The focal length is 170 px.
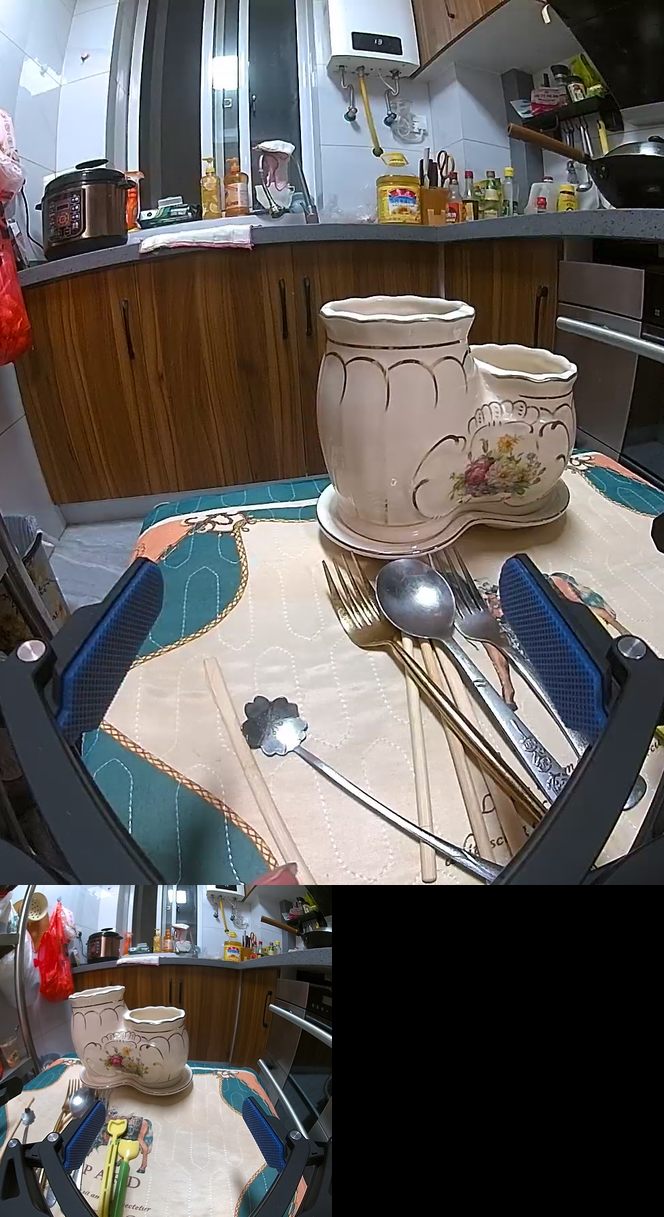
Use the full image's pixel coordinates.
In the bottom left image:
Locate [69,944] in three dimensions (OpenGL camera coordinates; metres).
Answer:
(-0.631, 0.687, -0.801)

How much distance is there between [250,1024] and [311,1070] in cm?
50.3

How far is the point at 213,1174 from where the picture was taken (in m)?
0.129

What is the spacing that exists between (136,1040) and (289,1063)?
46.5 centimetres

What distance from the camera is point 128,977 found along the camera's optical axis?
39.64 inches

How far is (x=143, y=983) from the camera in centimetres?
101.6

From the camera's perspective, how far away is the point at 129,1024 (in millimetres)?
202

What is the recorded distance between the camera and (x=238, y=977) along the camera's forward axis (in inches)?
36.01

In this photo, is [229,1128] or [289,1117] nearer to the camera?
[229,1128]

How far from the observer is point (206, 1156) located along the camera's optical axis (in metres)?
0.151

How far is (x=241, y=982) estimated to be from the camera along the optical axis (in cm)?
90.6

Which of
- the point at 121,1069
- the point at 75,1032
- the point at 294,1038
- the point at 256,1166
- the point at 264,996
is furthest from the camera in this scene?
the point at 264,996

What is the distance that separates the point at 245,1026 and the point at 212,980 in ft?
1.158

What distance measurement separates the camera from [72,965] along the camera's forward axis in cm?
98.5

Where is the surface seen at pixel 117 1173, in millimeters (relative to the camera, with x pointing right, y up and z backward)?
(-51, -123, -132)

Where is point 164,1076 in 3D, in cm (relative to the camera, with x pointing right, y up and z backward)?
(-0.2, -3.3, -21.9)

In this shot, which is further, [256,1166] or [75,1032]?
[75,1032]

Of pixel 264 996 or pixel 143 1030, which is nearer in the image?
pixel 143 1030

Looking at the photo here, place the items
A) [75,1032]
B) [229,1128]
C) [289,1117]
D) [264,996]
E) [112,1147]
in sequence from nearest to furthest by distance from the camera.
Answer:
[112,1147] < [229,1128] < [75,1032] < [289,1117] < [264,996]

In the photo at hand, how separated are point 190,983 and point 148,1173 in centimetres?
101.8

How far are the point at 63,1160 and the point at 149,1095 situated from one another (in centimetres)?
19.5

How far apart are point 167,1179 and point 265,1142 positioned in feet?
0.356

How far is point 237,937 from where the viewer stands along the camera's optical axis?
3.732 feet
